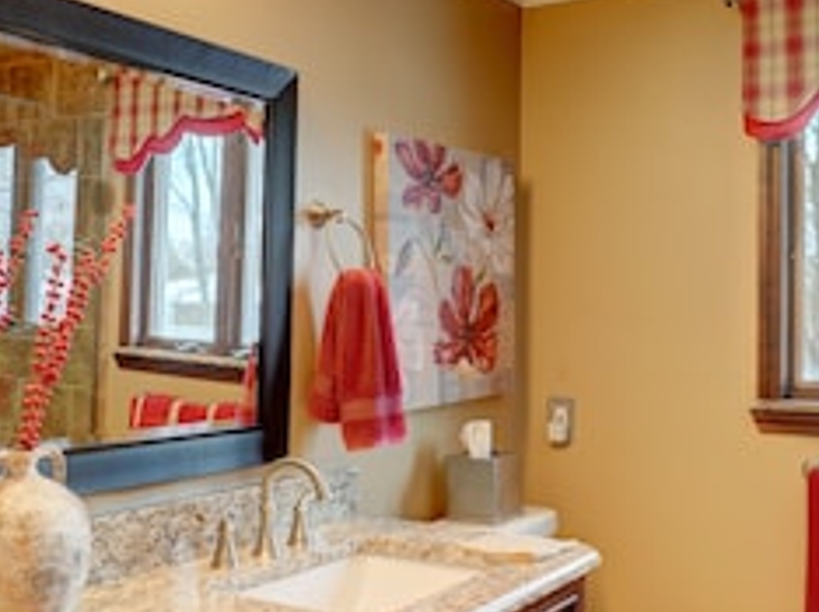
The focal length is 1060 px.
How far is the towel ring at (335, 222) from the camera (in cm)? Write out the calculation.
Opposite edges: (299, 207), (378, 271)
Actual span ≈ 22.1 cm
Span in the image = sqrt((378 - 299)^2 + (271 - 207)^2) = 102 px
Distance from the camera = focal length * actual span / span in the image = 1060 * 22.1 / 102 = 229.7 cm
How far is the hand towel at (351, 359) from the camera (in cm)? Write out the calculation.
Opposite edges: (345, 267), (361, 450)
Actual span ≈ 38.6 cm
Span in the image = sqrt((361 - 345)^2 + (450 - 267)^2) = 184 px
Distance from the camera = focal length * actual span / span in the image = 1060 * 38.6 / 184 = 222.4 cm
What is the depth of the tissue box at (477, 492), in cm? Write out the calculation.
Opposite edges: (444, 488), (519, 488)
Actual span ≈ 18.9 cm
Span in the image = 519 - 444 = 75 px
Distance from the camera = focal length * actual span / span in the image = 1060 * 18.9 / 75 = 267.1 cm
